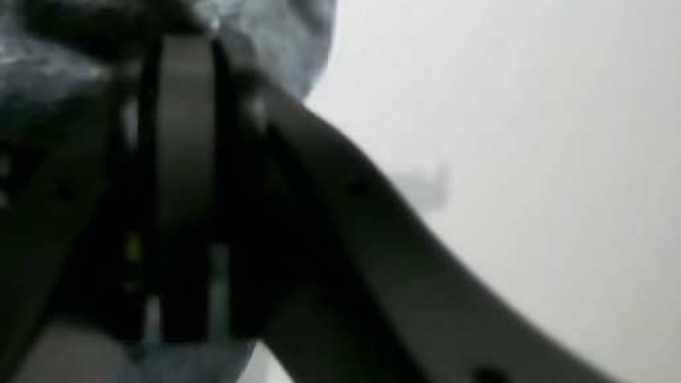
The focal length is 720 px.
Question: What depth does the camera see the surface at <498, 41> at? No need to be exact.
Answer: Looks like 10 in.

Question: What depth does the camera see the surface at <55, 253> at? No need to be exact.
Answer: Looks like 3 in.

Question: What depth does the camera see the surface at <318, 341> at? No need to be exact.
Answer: Looks like 3 in.

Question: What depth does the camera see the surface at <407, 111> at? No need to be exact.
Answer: Looks like 9 in.

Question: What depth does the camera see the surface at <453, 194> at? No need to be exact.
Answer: Looks like 10 in.

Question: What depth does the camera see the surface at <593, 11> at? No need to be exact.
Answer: Looks like 11 in.

